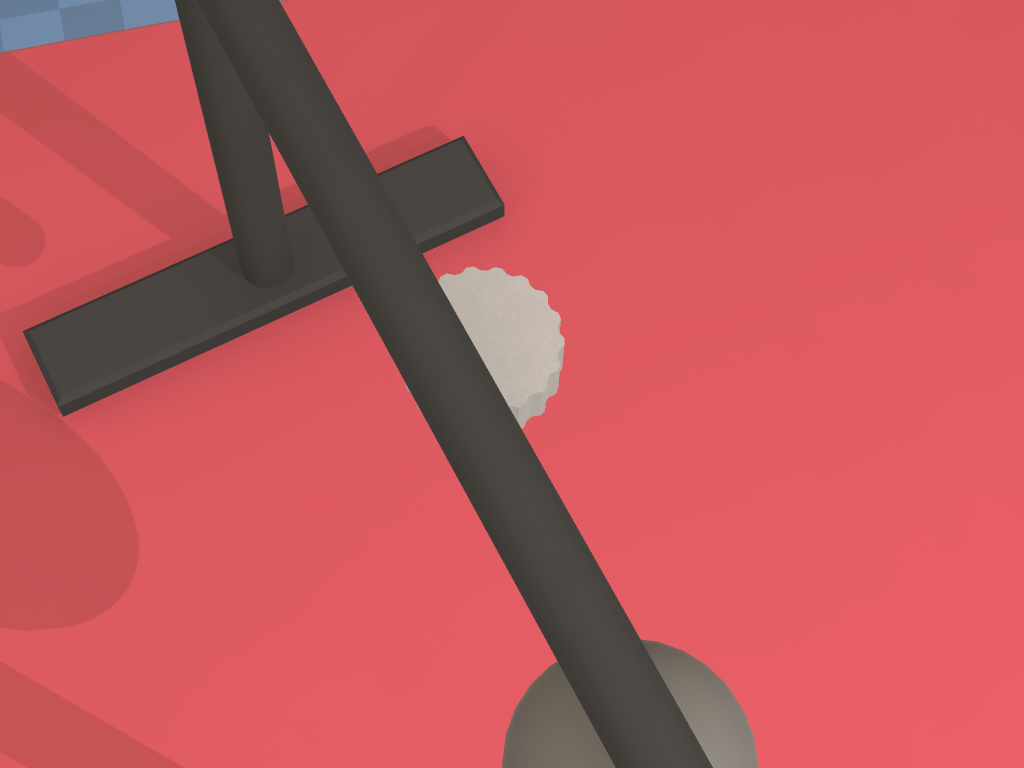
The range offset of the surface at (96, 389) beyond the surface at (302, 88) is eighteen centimetres.
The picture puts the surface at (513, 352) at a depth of forty-six centimetres.
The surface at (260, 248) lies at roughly sixty-two centimetres from the camera.
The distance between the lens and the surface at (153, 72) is sixty-nine centimetres.
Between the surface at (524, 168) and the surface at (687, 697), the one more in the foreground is the surface at (687, 697).
